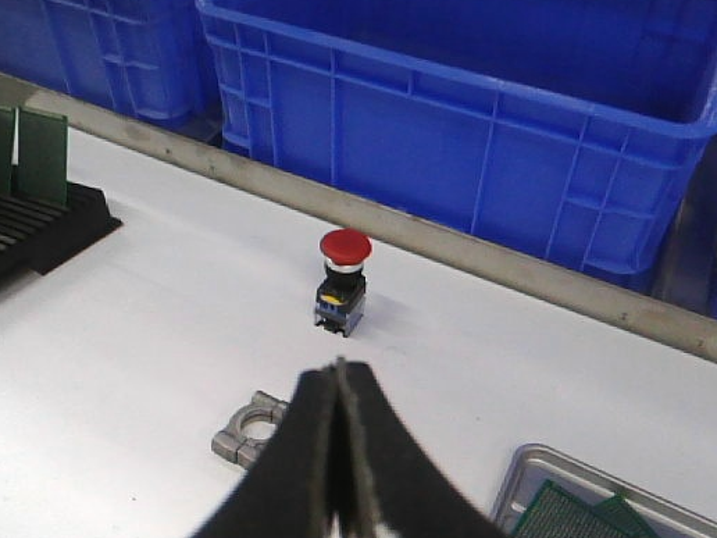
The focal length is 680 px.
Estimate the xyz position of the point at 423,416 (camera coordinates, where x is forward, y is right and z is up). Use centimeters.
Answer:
(47.8, 4.4, -10.0)

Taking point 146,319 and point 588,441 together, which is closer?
point 588,441

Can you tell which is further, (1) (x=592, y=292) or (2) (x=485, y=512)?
(1) (x=592, y=292)

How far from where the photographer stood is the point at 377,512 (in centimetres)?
7.4

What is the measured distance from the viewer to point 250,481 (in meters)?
0.081

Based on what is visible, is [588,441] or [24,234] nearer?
[588,441]

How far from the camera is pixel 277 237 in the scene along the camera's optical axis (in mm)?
626

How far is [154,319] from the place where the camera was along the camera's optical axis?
1.735 ft

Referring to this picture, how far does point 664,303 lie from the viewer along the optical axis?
0.541 m

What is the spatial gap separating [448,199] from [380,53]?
0.453 ft

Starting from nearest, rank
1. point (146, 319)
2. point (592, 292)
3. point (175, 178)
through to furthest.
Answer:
1. point (146, 319)
2. point (592, 292)
3. point (175, 178)

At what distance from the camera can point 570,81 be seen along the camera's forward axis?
771mm

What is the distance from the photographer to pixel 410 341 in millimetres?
535

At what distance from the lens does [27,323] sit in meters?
0.512

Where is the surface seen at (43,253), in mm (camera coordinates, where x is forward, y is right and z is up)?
(554, -259, 13)

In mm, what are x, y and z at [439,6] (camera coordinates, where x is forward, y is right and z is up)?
(788, 94, 305)

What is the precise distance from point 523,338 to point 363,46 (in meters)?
0.261

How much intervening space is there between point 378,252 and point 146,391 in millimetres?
244

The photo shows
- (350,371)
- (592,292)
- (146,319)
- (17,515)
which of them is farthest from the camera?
(592,292)

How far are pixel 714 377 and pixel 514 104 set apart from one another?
0.253m

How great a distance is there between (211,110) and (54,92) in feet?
0.593

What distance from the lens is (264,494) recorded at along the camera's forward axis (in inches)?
3.05

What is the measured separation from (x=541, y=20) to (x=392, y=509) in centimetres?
76.1
